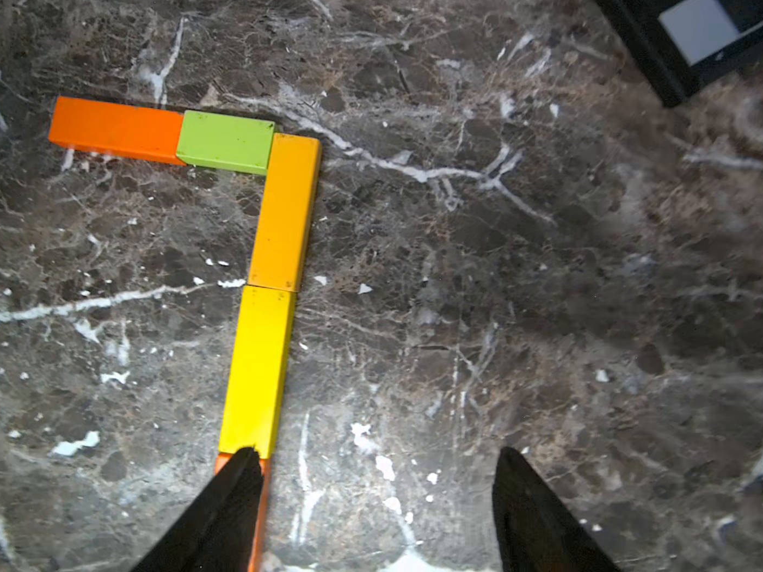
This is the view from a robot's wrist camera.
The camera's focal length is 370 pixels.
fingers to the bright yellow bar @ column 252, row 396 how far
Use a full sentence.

From the end effector fingertips to the bright yellow bar @ column 252, row 396 it is 5.5 in.

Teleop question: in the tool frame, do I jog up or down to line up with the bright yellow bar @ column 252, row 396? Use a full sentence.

In the end effector's frame, the vertical direction toward the bright yellow bar @ column 252, row 396 is down.

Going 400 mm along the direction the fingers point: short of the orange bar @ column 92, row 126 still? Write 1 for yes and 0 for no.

0

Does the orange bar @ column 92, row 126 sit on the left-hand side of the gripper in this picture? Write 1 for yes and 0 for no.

1

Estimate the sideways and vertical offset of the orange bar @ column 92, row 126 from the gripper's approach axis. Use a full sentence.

The in-plane displacement from the gripper axis to the orange bar @ column 92, row 126 amounts to 7.3 in left and 2.0 in up.

